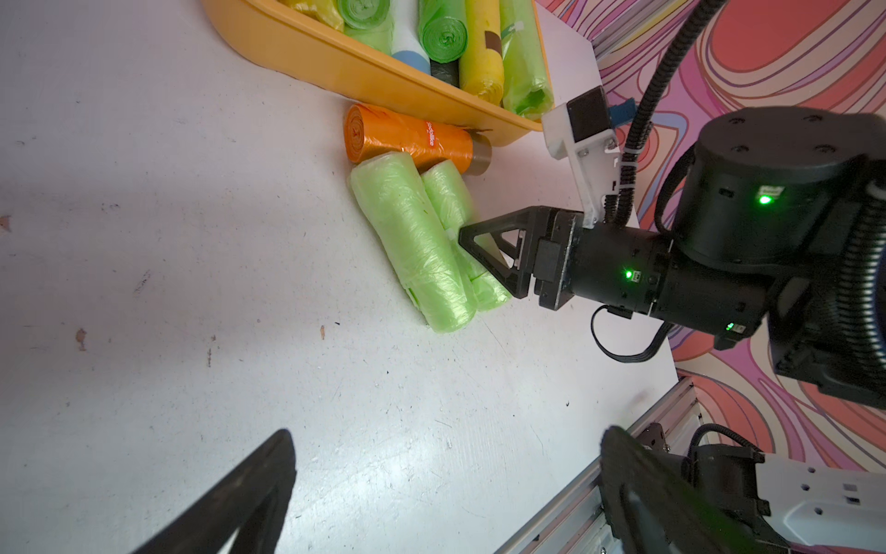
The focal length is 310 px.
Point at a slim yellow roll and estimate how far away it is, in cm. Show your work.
Position in the image: (481, 70)
Edge pixels: (464, 53), (500, 51)
Size in pixels = √((500 − 464)² + (53 − 51)²) = 36 px
Actual size ≈ 3.4 cm
Depth = focal length × actual size / size in pixels = 310 × 3.4 / 36 = 29.3 cm
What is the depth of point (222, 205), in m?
0.210
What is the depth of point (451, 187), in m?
0.276
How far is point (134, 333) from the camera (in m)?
0.172
